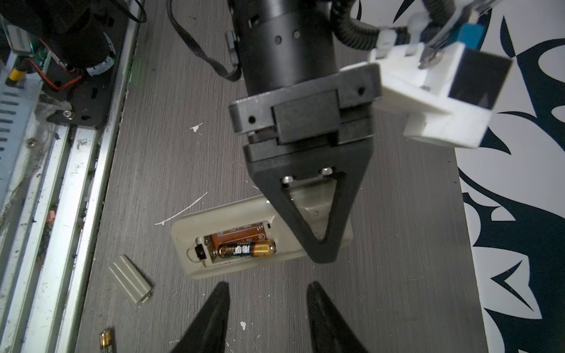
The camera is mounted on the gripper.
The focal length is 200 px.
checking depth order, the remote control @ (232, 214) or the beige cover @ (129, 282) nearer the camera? The remote control.
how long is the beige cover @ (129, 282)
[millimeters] 60 mm.
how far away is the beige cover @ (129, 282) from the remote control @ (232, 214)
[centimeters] 20.6 cm.
